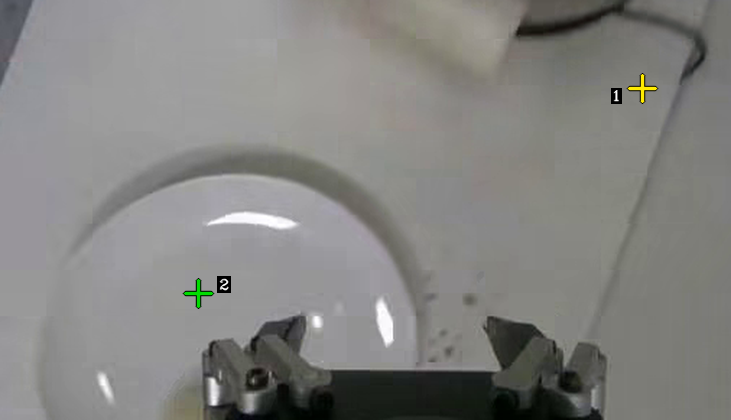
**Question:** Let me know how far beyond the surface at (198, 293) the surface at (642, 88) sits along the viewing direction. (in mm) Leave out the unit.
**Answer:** 85

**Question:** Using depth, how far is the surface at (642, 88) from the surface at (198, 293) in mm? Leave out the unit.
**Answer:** 497

